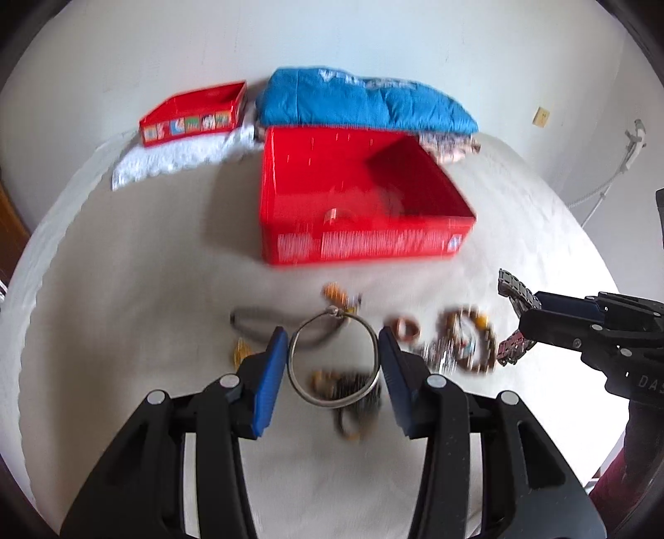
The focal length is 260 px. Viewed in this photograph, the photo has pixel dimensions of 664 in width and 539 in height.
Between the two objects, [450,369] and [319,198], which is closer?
[450,369]

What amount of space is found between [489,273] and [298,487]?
337mm

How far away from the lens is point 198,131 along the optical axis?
41.1 centimetres

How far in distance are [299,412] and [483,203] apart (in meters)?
0.452

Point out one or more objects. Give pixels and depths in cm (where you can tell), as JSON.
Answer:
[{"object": "small gold pendant", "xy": [240, 353]}, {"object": "dark braided cord", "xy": [257, 324]}, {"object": "thin silver bangle", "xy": [295, 375]}, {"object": "smaller red box", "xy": [195, 112], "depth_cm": 37.7}, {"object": "reddish ring", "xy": [405, 327]}, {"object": "open red tin box", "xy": [356, 195], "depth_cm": 36.9}]

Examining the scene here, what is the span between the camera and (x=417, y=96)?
424 mm

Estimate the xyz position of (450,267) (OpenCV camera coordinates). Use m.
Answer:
(0.150, -0.006, 0.302)

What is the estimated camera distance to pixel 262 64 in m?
0.496

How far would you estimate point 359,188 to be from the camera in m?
0.379

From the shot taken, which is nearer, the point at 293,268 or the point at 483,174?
the point at 293,268

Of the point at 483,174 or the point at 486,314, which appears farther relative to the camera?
the point at 483,174

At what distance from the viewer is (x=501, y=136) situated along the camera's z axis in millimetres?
748

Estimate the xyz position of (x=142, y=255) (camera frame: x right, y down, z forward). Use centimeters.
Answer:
(-24.9, -2.3, 26.3)

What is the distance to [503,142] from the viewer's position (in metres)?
0.724

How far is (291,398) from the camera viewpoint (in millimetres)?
197

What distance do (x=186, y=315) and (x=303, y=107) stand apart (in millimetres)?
397

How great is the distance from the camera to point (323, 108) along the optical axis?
39.8 cm

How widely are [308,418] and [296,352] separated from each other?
6.1 cm
